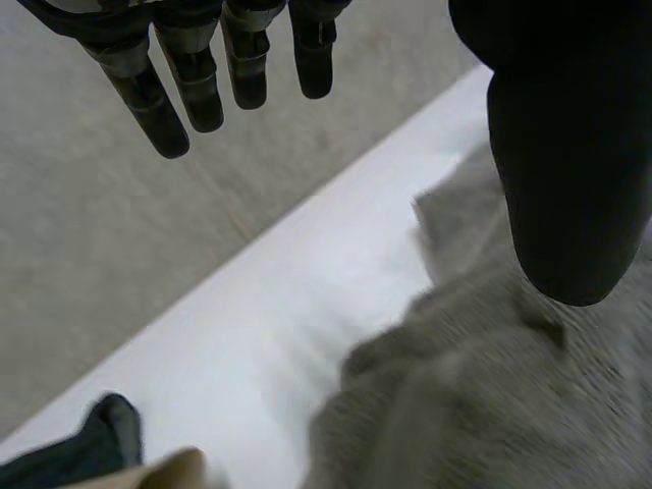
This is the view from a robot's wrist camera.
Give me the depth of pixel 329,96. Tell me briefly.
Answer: Seen from the camera, pixel 329,96 lies at a depth of 28.4 in.
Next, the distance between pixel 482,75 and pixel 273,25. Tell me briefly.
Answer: The distance of pixel 482,75 from pixel 273,25 is about 14.9 in.
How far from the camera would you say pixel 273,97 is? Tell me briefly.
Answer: Pixel 273,97 is at a depth of 26.5 in.
